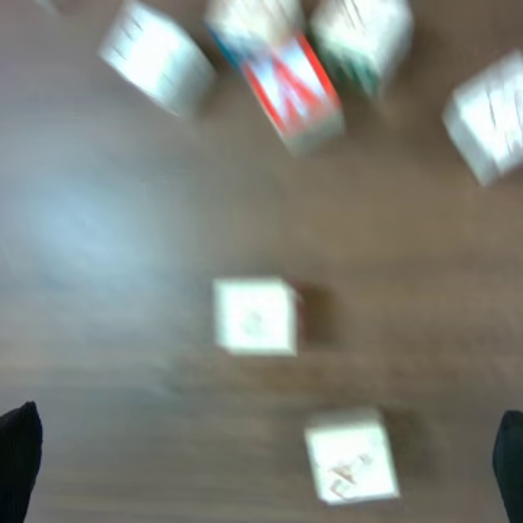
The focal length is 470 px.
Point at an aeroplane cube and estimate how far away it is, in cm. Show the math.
Location: (286, 74)
Opposite edges: (272, 50), (320, 141)
Size in the image = √((320 − 272)² + (141 − 50)²) = 103 px
Actual size ≈ 4.7 cm
Distance from the camera = focal length × actual size / size in the image = 470 × 4.7 / 103 = 21.4 cm
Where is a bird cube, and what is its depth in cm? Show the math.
Location: (150, 50)
Opposite edges: (138, 87), (183, 31)
Size in the image = √((183 − 138)² + (87 − 31)²) = 72 px
Actual size ≈ 3.2 cm
Distance from the camera = focal length × actual size / size in the image = 470 × 3.2 / 72 = 20.9 cm
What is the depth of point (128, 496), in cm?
23.8
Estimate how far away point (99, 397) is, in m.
0.24
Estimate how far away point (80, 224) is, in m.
0.25
